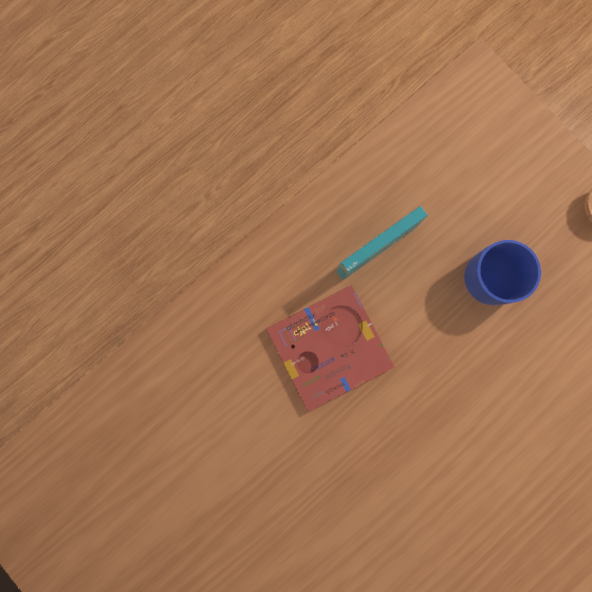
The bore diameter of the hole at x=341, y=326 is 4 centimeters.
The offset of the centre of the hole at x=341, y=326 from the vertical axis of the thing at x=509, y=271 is 17 centimeters.
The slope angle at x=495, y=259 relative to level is 0°.
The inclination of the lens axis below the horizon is 84°.
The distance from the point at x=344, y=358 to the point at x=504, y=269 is 20 centimeters.
